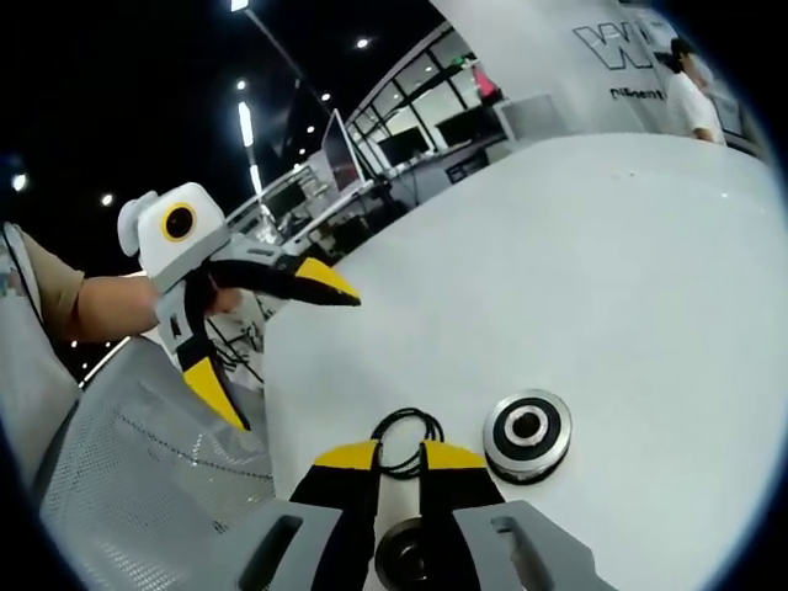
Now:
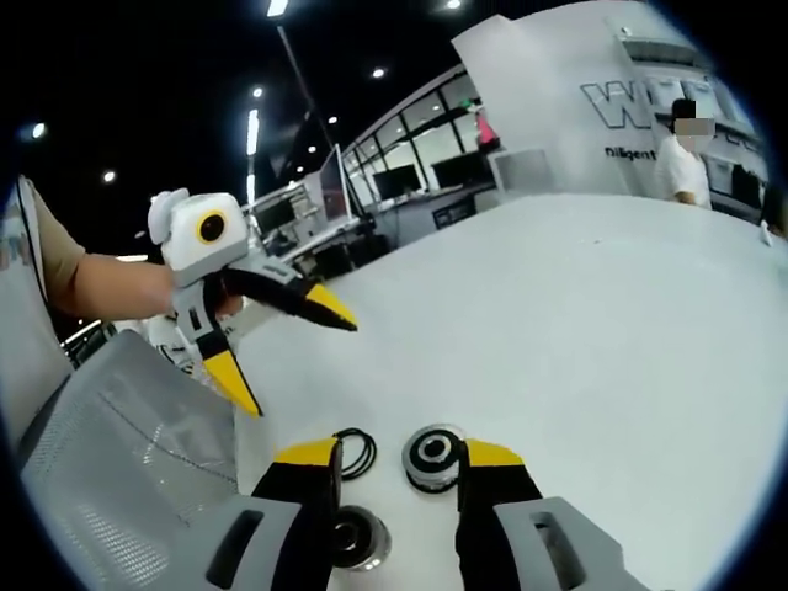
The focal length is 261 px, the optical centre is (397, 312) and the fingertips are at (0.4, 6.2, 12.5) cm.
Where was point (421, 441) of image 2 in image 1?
[507, 416]
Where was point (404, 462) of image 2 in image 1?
[486, 446]
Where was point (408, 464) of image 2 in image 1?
[491, 449]
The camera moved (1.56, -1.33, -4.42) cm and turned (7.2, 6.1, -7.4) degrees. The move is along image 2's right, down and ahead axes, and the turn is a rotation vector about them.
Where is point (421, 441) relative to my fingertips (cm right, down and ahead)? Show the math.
Match in image 1: (507, 416)
Lens distortion: too large to triangulate
Depth by eye: about 14.6 cm
Right of the camera: about 1.5 cm
Down from the camera: about 8.0 cm
From the fingertips = (right, down, depth) - fingertips = (1.5, 8.0, 14.6) - (0.4, 6.2, 12.5) = (1.1, 1.8, 2.1) cm
Would closing now pinch that exact spot? no
